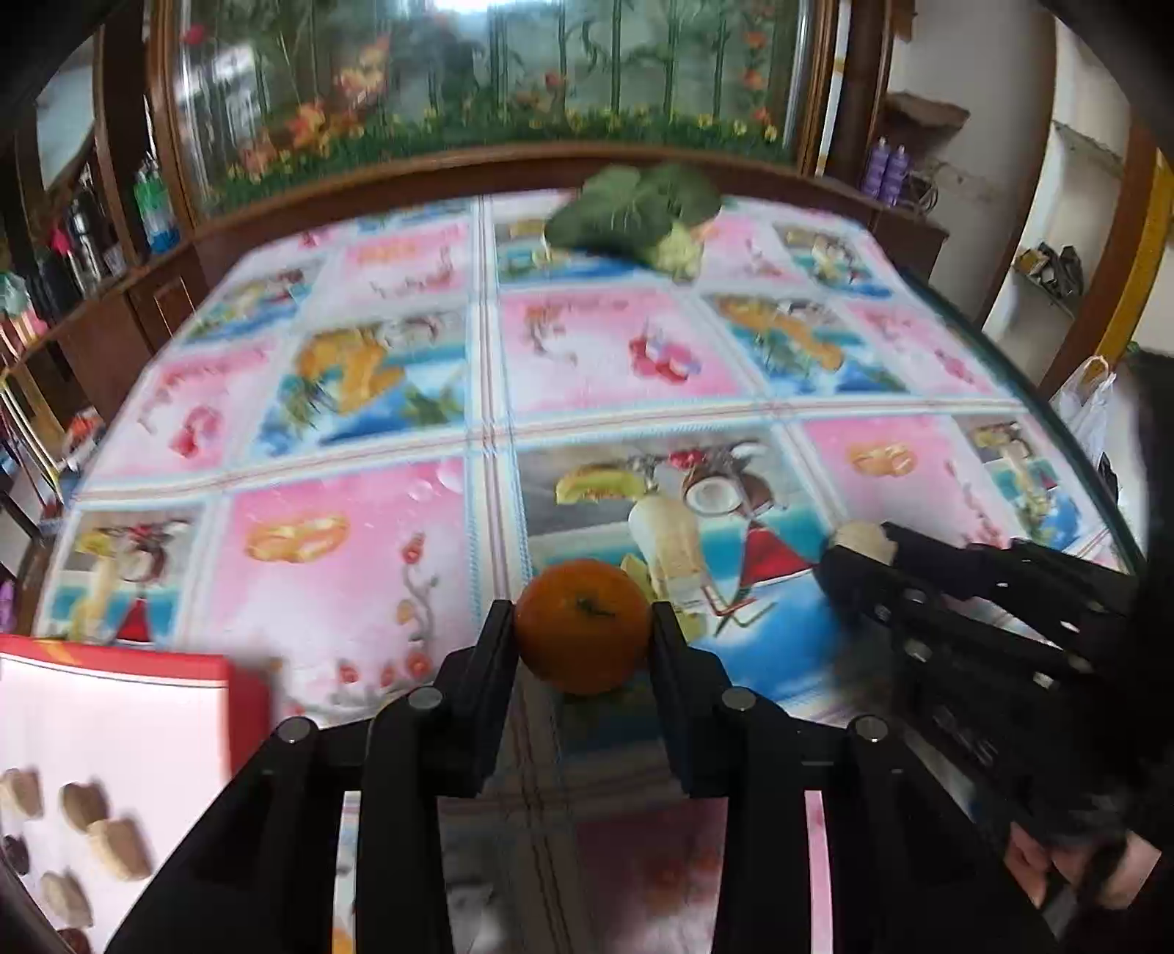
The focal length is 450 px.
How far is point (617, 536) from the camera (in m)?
0.170
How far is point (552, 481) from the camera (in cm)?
18.6
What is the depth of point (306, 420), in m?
0.208
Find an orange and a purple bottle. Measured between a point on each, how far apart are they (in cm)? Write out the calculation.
Orange: pixel (580, 617), depth ~ 10.4 cm
Purple bottle: pixel (878, 160), depth ~ 86.4 cm
Difference in the image plane ~ 139.3 cm
Depth difference = 86.4 - 10.4 = 76.0 cm
Total distance = sqrt(difference in the image plane**2 + depth difference**2) = sqrt(139.3**2 + 76.0**2) = 158.7 cm
